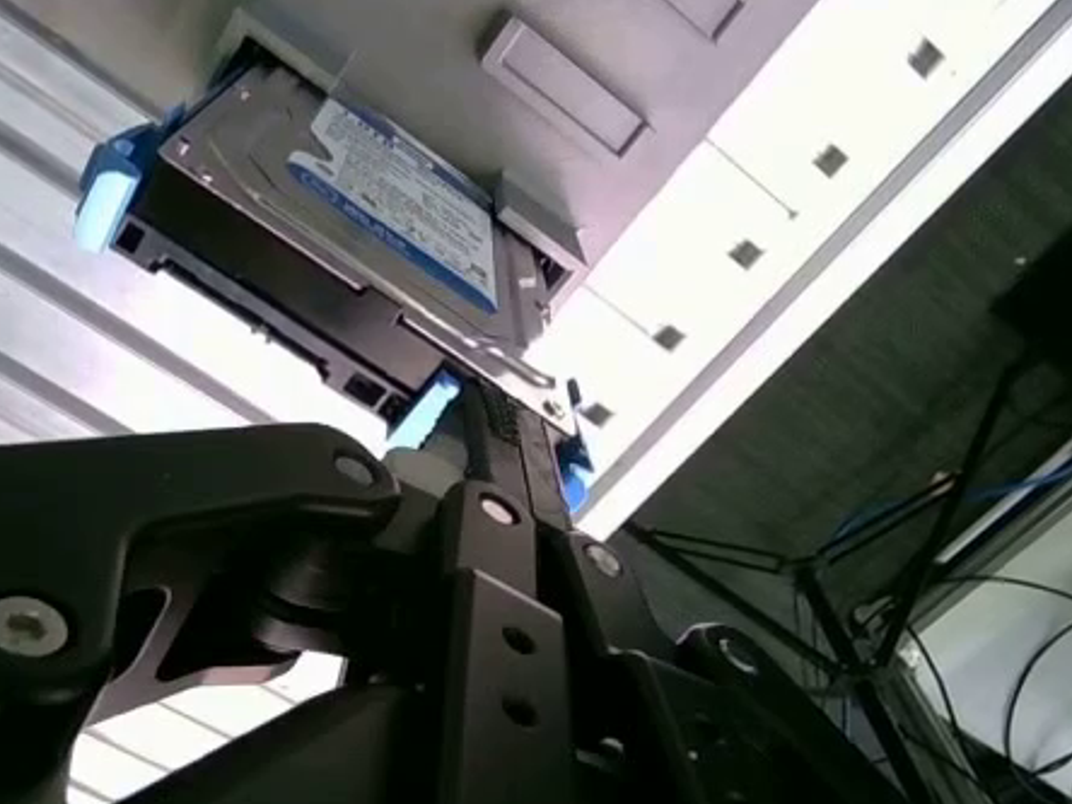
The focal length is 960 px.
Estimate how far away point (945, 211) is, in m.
1.110
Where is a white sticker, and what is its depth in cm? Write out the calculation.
Pixel: (380, 179)
Opposite edges: (312, 130), (493, 259)
Span in the image = √((493 - 312)² + (259 - 130)²) = 222 px
Actual span ≈ 5.7 cm
Distance = focal length × actual span / span in the image = 960 × 5.7 / 222 = 24.6 cm
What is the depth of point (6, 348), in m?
0.364
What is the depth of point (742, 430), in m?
1.273
